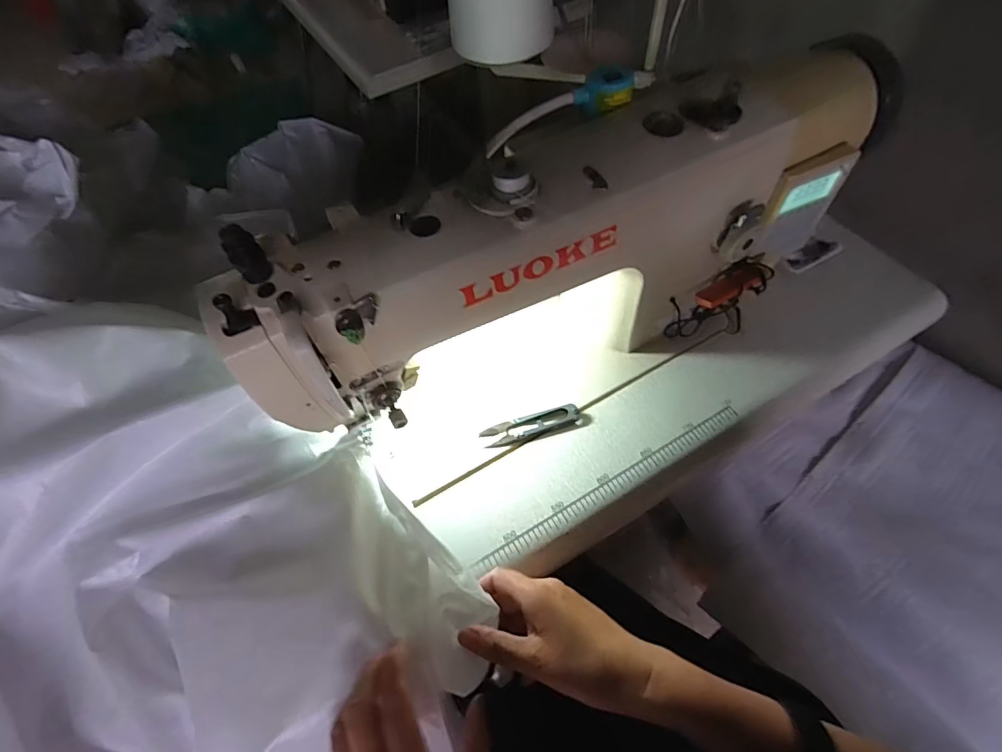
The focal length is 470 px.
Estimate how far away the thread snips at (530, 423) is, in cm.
46.6
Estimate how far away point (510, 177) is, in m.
0.308
